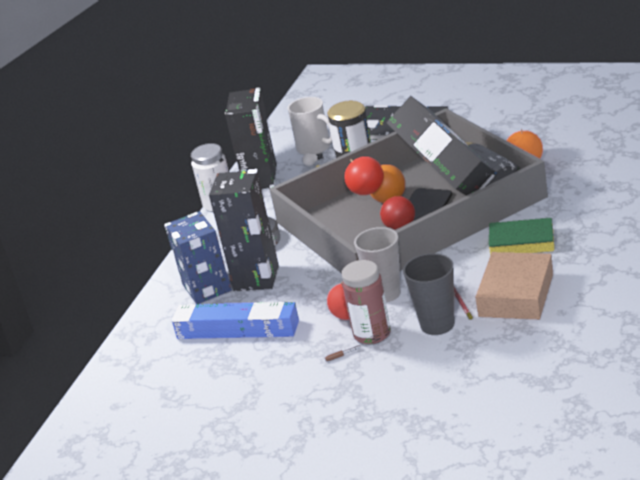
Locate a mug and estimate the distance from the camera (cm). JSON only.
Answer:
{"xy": [309, 125], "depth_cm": 271.4}

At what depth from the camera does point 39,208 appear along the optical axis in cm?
472.4

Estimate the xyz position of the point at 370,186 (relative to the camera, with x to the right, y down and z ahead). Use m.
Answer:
(0.090, -0.095, 2.441)

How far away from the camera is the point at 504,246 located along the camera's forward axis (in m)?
2.320

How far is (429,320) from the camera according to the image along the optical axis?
2159 mm

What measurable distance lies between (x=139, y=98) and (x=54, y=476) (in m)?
3.410

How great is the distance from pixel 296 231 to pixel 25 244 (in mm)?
2255

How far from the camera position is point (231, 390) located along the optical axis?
2152mm

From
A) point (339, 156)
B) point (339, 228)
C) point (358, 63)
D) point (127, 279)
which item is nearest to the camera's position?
point (339, 228)

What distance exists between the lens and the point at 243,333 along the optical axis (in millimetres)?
2259

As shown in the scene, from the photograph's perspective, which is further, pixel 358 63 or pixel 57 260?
pixel 358 63

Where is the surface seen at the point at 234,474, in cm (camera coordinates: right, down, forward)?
(-12.4, 33.9, 198.5)

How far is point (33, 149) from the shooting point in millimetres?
5117

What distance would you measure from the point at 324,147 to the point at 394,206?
395 mm

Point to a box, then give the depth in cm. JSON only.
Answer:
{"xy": [236, 320], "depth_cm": 224.6}

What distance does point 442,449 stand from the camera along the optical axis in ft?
6.402

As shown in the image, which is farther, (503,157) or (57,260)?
(57,260)

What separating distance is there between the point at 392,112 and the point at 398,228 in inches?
18.61

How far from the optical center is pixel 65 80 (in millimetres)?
5598
